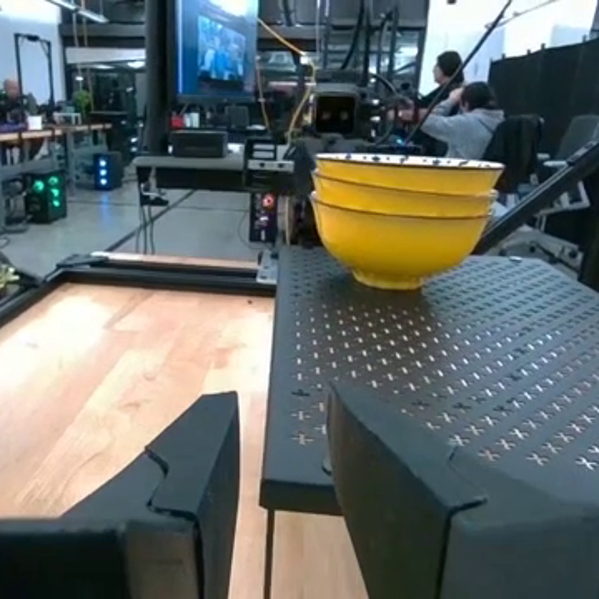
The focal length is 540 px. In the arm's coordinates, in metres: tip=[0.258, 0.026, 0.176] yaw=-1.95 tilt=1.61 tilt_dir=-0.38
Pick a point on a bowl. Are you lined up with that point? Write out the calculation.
Bowl: at (416, 173)
Going straight down, the gripper lands: below the image
Gap right in the image ≈ 0.097 m
Gap up in the image ≈ 0.218 m
Image right, in the arm's axes = (cos(yaw), sin(yaw)) = (cos(-1.95), sin(-1.95)) = (-0.370, -0.929)
Image up, in the arm's axes = (-sin(yaw), cos(yaw)) = (0.929, -0.370)
Move = gap right * image right + gap up * image up = 0.097 * (-0.370, -0.929) + 0.218 * (0.929, -0.370) = (0.167, -0.171) m
Goal = tip + move = (0.258, 0.026) + (0.167, -0.171) = (0.425, -0.145) m
Length of the move = sqrt(0.167^2 + (-0.171)^2) = 0.239 m
Lined up (within 0.02 m)? 0.239 >= 0.02, so no
